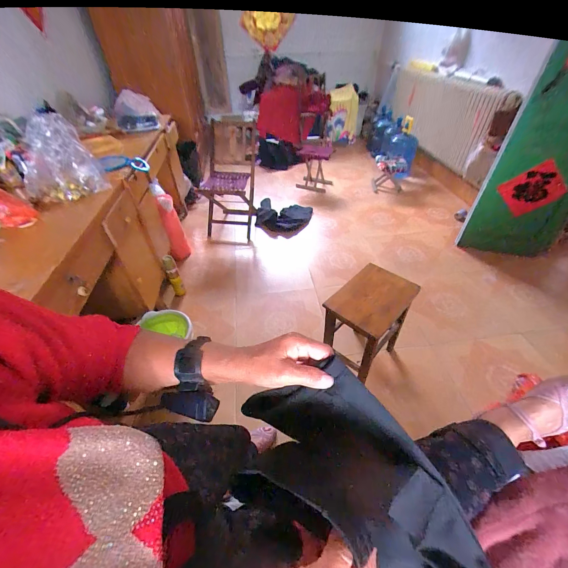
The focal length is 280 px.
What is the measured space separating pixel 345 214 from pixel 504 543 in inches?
99.38

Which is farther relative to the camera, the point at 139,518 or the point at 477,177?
the point at 477,177

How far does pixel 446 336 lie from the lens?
1476 millimetres

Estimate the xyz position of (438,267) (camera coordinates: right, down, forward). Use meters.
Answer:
(1.051, -0.112, 1.882)

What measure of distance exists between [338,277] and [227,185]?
109.8 cm

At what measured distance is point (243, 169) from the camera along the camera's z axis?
2.19m

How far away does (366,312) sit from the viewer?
40.99 inches

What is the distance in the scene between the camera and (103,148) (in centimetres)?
176.2

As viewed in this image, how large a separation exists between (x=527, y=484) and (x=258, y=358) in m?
0.56

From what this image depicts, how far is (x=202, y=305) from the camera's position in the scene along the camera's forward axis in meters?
1.81

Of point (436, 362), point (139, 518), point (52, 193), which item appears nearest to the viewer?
point (139, 518)

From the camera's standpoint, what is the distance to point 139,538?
0.25 meters

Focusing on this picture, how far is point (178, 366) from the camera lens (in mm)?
347

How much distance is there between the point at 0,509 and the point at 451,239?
2.50 meters

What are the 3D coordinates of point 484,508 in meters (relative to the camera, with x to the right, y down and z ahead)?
(0.322, 0.360, 0.442)

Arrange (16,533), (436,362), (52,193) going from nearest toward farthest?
(16,533)
(52,193)
(436,362)

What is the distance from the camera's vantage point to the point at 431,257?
6.295 ft

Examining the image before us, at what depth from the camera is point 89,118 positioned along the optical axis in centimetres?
174.4

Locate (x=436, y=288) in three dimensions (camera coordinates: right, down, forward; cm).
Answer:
(95.4, 2.5, 172.4)

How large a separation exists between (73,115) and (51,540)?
2241 millimetres

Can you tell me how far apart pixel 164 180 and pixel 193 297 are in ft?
3.60

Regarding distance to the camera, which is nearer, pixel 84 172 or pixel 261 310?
pixel 84 172

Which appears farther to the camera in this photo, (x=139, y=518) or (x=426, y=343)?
(x=426, y=343)
